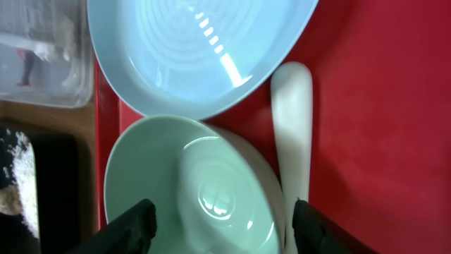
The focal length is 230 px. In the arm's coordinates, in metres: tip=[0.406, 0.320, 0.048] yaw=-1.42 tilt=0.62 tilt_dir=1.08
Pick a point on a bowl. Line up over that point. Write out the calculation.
Bowl: at (184, 164)
Where the gripper would land: (265, 178)
Error right in the image ≈ -0.059 m
Error up in the image ≈ 0.002 m
Image right, in the arm's axes = (cos(yaw), sin(yaw)) = (cos(-1.42), sin(-1.42)) = (0.150, -0.989)
Image up, in the arm's axes = (-sin(yaw), cos(yaw)) = (0.989, 0.150)
Move = error right · image right + error up · image up = -0.059 · (0.150, -0.989) + 0.002 · (0.989, 0.150) = (-0.007, 0.059) m
New position = tip + move = (0.406, 0.320) + (-0.007, 0.059) = (0.399, 0.379) m
Length of the move = √((-0.007)² + 0.059²) = 0.059 m
Already lined up (within 0.02 m)? 0.059 ≥ 0.02, so no
